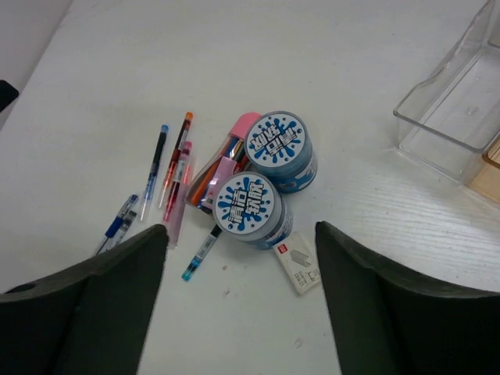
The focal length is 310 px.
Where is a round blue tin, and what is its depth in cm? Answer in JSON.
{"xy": [278, 144], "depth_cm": 29.6}
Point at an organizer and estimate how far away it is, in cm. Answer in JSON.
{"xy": [448, 115], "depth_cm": 32.1}
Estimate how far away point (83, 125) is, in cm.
50.4
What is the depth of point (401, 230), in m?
0.300
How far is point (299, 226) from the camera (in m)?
0.333
